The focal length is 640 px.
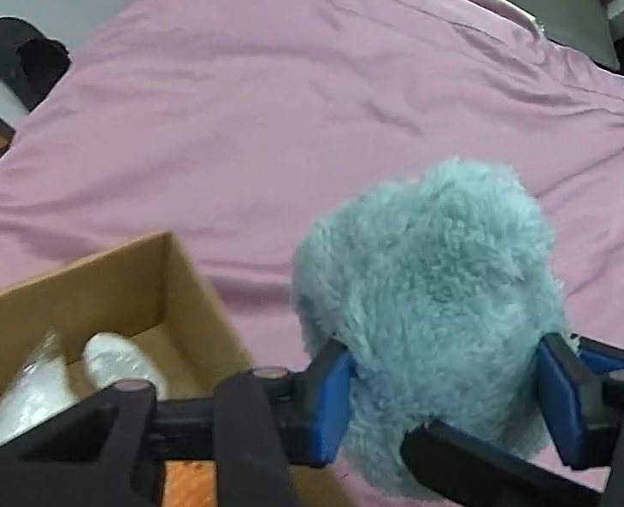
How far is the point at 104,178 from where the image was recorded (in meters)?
0.412

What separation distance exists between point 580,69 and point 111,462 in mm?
649

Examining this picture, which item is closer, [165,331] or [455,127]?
[165,331]

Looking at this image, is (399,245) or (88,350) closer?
(399,245)

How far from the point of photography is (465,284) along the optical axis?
0.443 ft

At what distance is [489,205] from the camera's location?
0.133 metres

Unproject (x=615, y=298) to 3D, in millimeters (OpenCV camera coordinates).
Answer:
(233, 39, 454)

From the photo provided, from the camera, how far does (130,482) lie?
0.075m

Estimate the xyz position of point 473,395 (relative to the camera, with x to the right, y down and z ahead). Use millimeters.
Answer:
(35, 32, 138)

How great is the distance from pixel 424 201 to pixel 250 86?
0.369 metres

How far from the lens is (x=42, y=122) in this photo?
42.8 centimetres

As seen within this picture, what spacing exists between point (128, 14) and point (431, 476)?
0.481m

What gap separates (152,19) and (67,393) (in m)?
0.325

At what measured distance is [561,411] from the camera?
0.114 m

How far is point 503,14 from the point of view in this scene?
0.625m

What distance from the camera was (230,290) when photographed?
0.392m

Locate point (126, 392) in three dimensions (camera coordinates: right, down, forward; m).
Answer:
(-0.031, 0.023, 0.101)

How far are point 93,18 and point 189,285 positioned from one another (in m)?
1.047

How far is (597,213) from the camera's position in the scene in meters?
0.495

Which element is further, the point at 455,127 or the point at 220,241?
the point at 455,127

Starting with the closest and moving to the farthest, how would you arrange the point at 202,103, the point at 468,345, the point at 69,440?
the point at 69,440, the point at 468,345, the point at 202,103

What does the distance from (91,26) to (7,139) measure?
318 mm

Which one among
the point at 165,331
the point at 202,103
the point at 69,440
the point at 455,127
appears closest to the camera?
the point at 69,440
